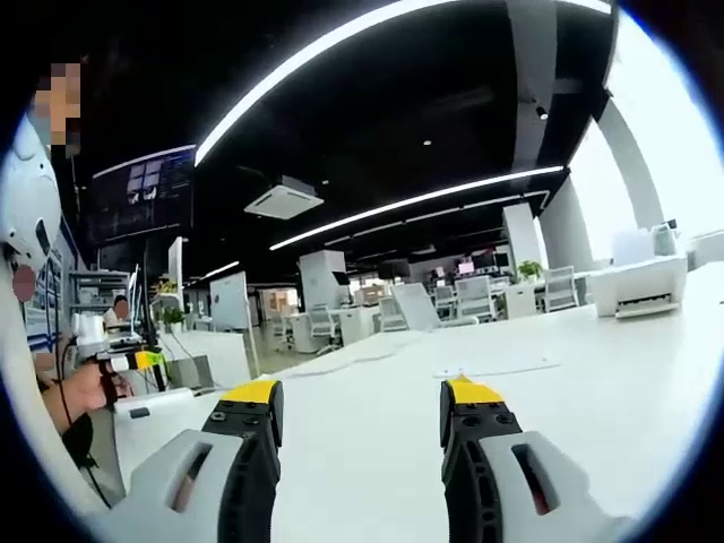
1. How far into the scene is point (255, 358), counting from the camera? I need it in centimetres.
219.8
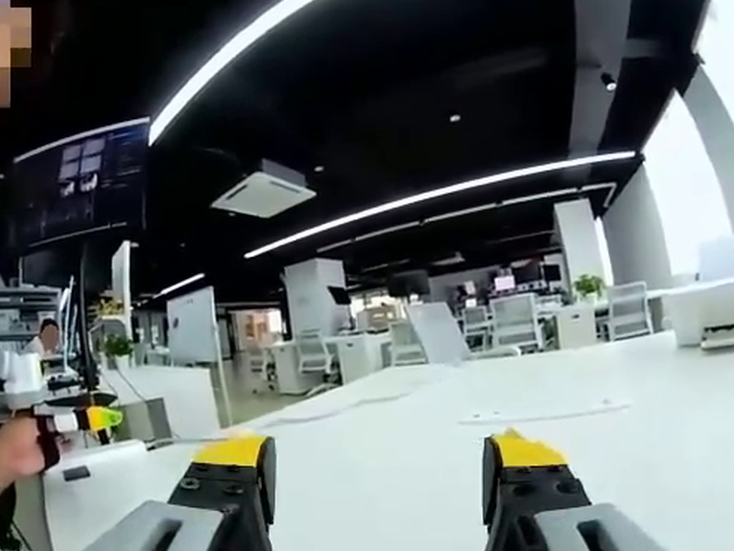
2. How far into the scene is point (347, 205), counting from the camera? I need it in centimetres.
455.8
